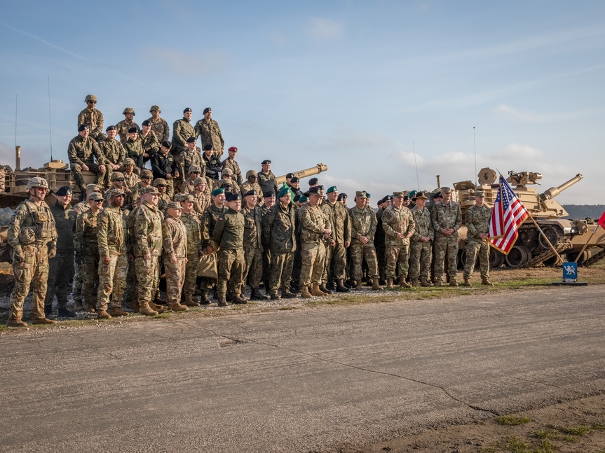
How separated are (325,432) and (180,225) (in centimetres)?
609

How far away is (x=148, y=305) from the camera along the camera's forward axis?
9.22 metres

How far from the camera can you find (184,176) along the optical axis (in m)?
13.7

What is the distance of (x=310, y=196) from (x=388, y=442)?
26.0ft

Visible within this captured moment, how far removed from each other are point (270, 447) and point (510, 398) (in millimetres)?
2209

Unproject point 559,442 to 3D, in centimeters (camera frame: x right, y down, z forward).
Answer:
(173, 146, 419)

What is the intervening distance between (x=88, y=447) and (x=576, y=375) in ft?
14.4

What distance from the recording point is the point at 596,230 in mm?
20999

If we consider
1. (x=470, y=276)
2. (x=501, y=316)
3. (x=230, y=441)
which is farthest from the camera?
(x=470, y=276)

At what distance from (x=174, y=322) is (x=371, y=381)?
12.2ft

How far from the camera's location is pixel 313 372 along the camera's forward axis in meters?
5.82

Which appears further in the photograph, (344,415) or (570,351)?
(570,351)

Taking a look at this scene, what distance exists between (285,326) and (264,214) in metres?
3.66

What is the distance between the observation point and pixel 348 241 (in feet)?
41.4

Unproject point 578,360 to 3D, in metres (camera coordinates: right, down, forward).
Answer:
(2.86, 1.39, 6.46)

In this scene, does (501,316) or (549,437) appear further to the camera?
(501,316)

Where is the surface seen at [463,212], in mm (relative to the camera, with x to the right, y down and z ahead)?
(5545, -482, 21365)

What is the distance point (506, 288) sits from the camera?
1305cm

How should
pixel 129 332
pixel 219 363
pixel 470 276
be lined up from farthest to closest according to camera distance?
pixel 470 276 → pixel 129 332 → pixel 219 363

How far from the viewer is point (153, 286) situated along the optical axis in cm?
1002

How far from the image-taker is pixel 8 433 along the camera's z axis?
4.21m

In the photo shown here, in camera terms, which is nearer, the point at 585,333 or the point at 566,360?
the point at 566,360

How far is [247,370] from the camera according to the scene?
589cm
